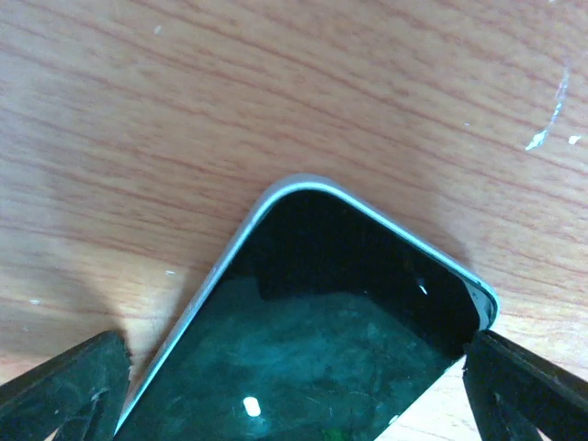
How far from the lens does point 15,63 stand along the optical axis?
2.63 inches

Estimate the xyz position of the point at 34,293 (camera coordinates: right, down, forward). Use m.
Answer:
(-0.062, 0.017, 0.086)

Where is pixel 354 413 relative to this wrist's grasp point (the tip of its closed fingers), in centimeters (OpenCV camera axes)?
(1.7, 2.1, 0.9)

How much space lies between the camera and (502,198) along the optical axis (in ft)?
0.301

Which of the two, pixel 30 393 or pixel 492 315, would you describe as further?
pixel 492 315

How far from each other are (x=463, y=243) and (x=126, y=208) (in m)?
0.085

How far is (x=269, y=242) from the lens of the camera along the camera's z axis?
79 millimetres

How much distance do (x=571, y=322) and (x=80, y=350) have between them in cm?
14.1

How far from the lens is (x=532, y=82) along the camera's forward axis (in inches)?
3.17

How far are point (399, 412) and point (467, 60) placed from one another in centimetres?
9.6

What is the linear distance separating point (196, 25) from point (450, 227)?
76 mm

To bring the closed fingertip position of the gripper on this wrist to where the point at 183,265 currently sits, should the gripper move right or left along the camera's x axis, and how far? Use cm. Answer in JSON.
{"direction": "left", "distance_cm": 2.8}

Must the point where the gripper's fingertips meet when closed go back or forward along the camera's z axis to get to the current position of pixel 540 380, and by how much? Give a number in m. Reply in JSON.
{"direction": "back", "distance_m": 0.030}

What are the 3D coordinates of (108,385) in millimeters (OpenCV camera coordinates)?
(-44, 39, 85)

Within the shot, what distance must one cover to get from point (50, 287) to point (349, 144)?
79 mm

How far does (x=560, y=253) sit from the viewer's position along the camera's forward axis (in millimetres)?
102

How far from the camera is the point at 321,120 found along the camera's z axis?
0.257 ft

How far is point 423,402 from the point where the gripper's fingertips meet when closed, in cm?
5.7

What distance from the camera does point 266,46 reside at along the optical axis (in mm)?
71

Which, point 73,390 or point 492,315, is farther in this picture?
point 492,315

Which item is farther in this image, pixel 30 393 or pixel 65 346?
pixel 65 346

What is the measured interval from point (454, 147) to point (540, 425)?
5.9 centimetres

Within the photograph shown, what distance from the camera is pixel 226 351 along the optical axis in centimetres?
9.0

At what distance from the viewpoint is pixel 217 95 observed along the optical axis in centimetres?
7.3

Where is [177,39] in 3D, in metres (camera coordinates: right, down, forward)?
(-0.022, -0.035, 0.069)
